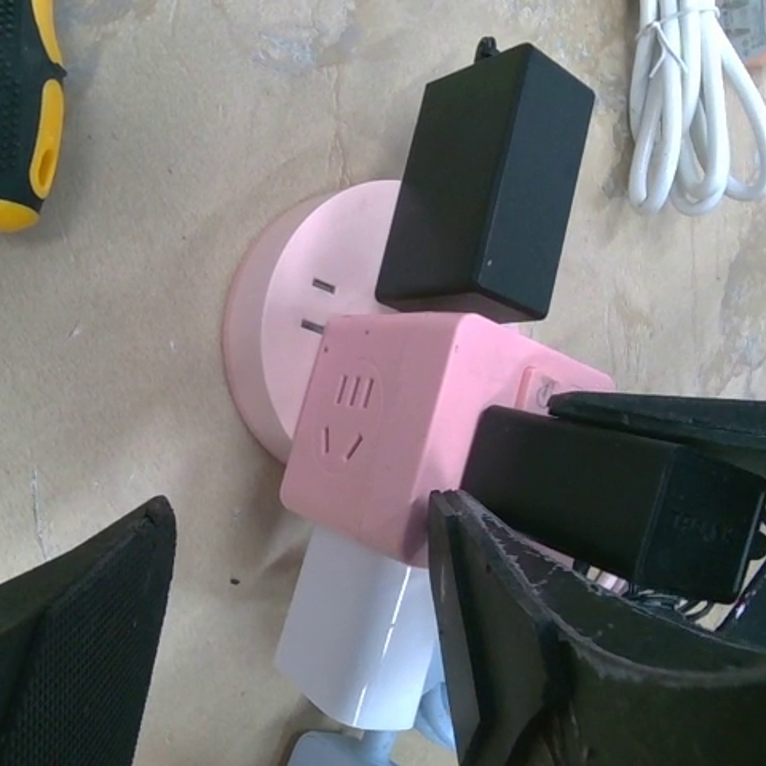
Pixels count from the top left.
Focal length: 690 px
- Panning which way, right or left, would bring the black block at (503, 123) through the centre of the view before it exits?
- Right.
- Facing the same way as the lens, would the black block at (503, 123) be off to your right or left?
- Right.
